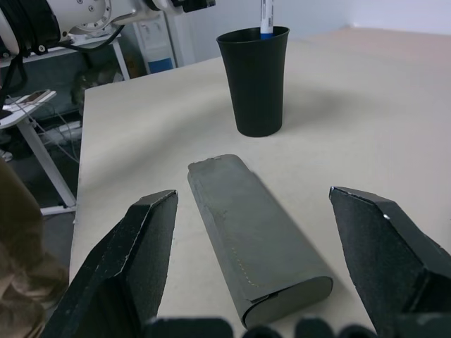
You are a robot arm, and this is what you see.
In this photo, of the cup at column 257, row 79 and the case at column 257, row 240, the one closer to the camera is the case.
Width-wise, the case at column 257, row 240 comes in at 5.5 cm.
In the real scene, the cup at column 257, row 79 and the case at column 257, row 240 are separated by 18.2 cm, point to point.
